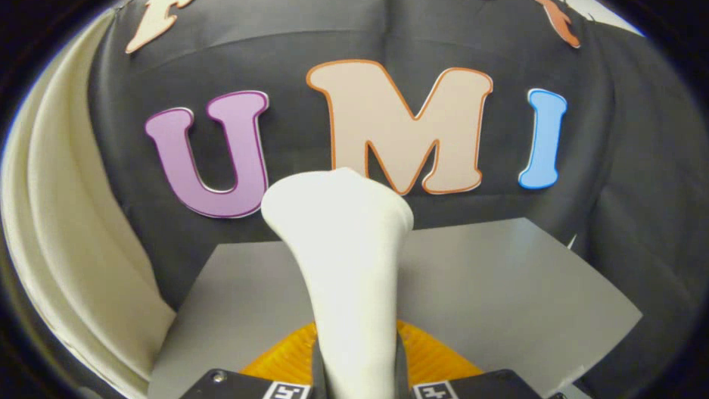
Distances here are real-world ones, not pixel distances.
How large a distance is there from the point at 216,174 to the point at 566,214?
0.97m

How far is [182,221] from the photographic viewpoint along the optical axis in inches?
19.52

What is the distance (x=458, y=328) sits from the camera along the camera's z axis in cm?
20.9

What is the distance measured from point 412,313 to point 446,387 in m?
0.20

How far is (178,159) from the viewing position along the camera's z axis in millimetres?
427

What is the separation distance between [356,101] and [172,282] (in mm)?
804

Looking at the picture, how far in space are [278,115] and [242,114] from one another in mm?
72

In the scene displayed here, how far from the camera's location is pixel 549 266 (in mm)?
288

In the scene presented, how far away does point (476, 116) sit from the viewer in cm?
42.6

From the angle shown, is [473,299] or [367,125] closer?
[473,299]

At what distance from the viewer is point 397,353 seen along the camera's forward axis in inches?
3.67

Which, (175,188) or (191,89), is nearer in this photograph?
(191,89)

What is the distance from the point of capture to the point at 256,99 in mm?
392

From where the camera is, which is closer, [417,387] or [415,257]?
[417,387]

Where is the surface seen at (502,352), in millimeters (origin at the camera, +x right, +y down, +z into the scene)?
(149, 174, 162)

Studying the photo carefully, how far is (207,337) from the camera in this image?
0.647 ft

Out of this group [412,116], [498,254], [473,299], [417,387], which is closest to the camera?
[417,387]

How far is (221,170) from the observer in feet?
1.47

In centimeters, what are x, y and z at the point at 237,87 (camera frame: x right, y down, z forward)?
(-22.1, -24.7, 37.6)

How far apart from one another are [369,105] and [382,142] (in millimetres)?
84

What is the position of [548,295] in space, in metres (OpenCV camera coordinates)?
(0.264, 0.143, 0.225)

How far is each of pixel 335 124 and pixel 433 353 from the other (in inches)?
16.41

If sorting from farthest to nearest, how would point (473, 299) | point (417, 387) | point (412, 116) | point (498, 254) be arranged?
point (412, 116)
point (498, 254)
point (473, 299)
point (417, 387)
